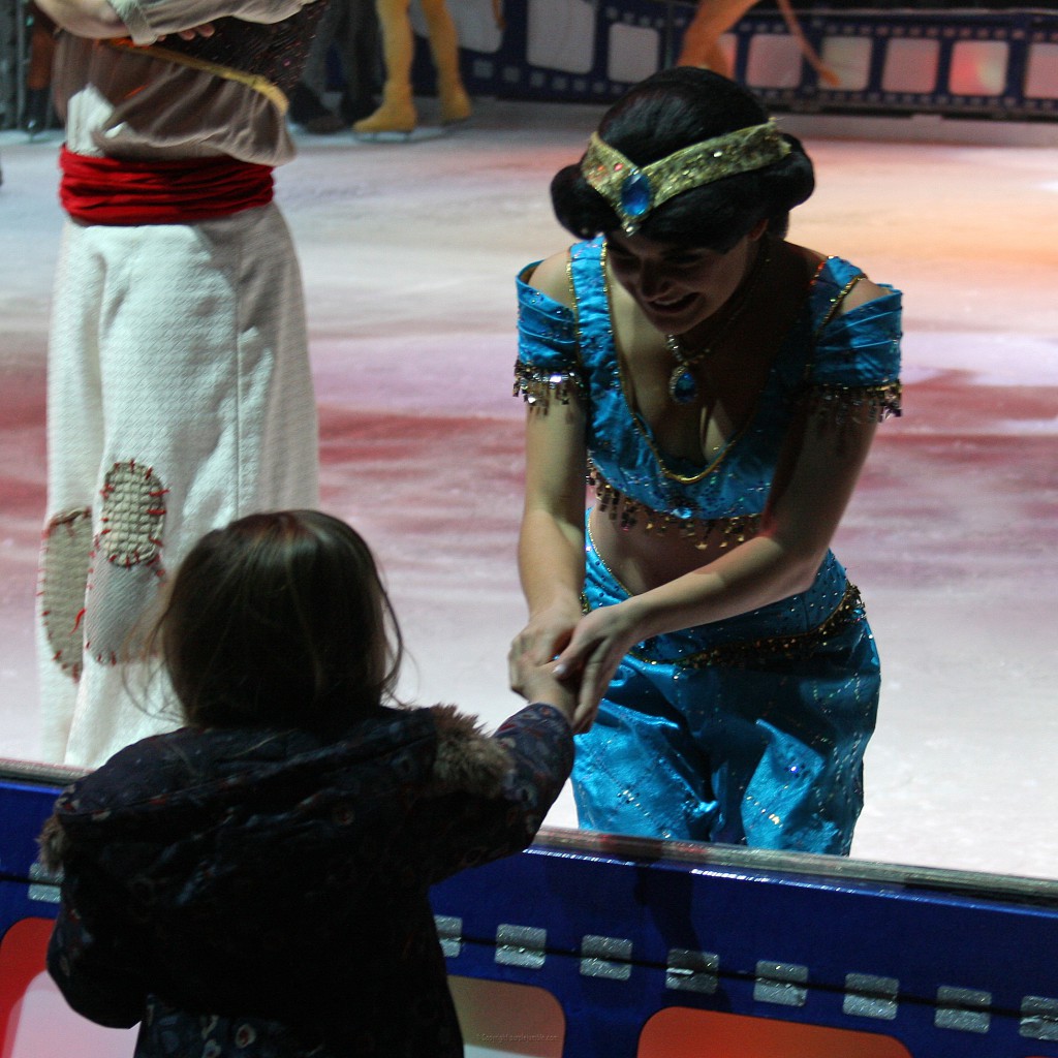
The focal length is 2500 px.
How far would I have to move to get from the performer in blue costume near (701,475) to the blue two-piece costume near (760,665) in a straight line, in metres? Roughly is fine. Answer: 0.2
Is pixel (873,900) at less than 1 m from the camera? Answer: No.
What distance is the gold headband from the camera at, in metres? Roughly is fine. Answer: 2.4
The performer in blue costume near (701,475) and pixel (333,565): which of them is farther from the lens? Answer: performer in blue costume near (701,475)
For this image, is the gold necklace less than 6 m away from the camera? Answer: Yes.
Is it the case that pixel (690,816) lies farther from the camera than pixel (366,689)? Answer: Yes.
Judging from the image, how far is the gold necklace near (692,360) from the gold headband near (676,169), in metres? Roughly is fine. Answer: 0.3
